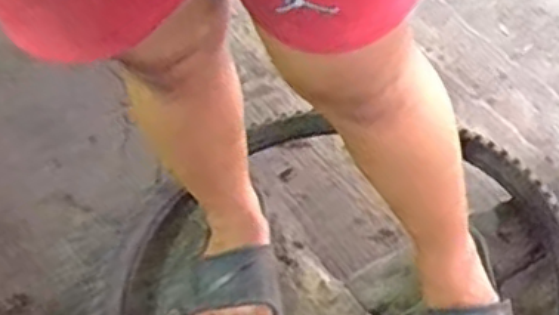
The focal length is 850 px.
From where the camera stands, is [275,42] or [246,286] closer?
[275,42]

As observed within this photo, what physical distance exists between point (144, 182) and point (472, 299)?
0.527 m

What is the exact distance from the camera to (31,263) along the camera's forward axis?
1.333 meters

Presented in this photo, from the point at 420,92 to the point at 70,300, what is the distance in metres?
0.602

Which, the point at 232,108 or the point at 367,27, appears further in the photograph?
the point at 232,108

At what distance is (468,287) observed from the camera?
1.026 metres

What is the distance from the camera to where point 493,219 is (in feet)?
3.973

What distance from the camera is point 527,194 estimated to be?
4.023ft

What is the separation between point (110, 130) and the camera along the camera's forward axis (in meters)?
1.382

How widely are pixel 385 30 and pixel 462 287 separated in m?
0.419

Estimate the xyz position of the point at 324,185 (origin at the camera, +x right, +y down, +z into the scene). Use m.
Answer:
(0.085, 0.051, 1.591)

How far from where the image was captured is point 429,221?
3.215 feet

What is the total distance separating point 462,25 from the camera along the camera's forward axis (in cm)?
252.0

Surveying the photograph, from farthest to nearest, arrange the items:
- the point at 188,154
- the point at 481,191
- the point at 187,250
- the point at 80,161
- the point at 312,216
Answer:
the point at 481,191, the point at 312,216, the point at 80,161, the point at 187,250, the point at 188,154

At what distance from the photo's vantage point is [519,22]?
2830 millimetres

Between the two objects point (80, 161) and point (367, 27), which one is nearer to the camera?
point (367, 27)

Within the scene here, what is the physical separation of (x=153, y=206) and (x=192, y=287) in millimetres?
164

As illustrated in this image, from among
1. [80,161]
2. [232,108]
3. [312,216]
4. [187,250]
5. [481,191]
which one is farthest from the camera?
[481,191]

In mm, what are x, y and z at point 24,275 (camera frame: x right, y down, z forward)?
(-372, 171, 1323)

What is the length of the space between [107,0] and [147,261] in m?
0.607

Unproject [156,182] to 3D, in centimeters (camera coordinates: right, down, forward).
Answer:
(-17.9, 3.5, 128.2)

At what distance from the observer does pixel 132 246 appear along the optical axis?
4.049 feet

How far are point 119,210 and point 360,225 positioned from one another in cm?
44.3
